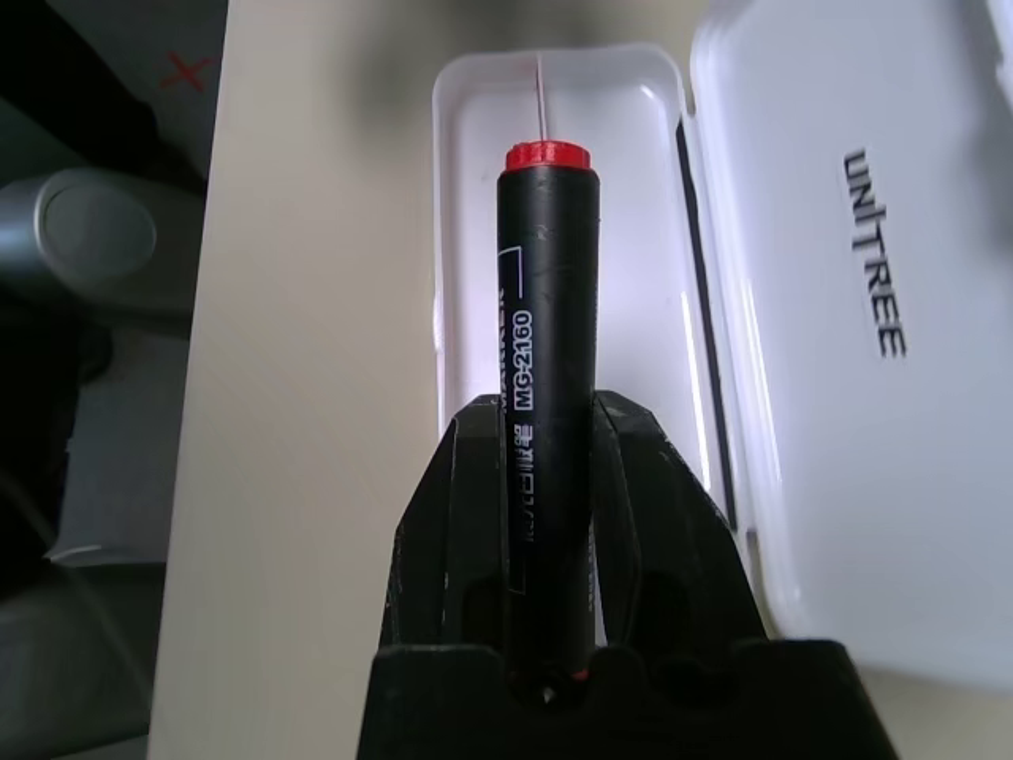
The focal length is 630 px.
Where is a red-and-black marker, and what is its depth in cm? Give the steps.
Position in the image: (550, 181)
Edge pixels: (502, 406), (591, 406)
Size in pixels = 591 - 502 = 89 px
Actual size ≈ 1.6 cm
Distance = focal length × actual size / size in pixels = 630 × 1.6 / 89 = 11.3 cm
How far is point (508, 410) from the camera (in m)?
0.11
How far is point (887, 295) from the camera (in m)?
0.15
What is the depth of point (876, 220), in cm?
15.0
